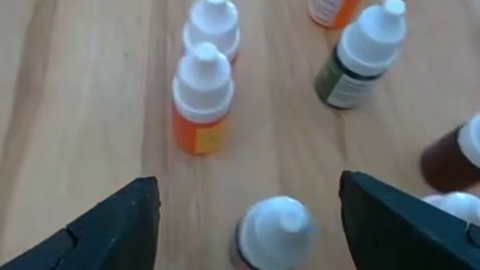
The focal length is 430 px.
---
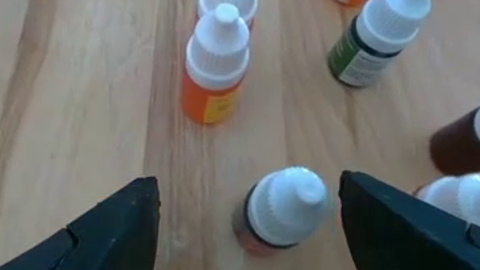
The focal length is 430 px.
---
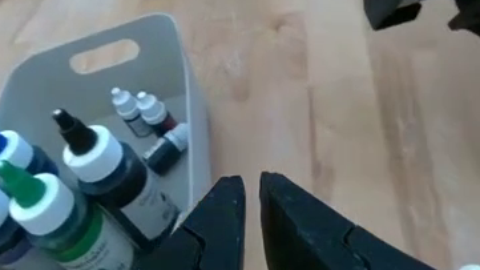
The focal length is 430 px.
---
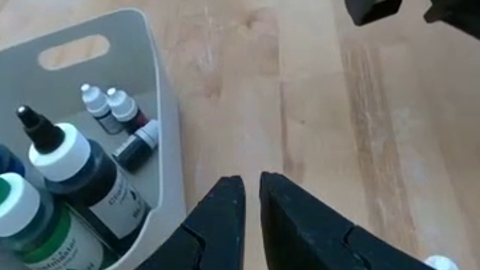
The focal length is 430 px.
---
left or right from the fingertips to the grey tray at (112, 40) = Left
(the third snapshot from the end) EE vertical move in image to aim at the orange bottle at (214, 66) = Up
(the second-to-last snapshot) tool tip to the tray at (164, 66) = 241 mm
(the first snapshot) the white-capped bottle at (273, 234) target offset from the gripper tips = 5 mm to the right; 6 mm down; 12 mm back
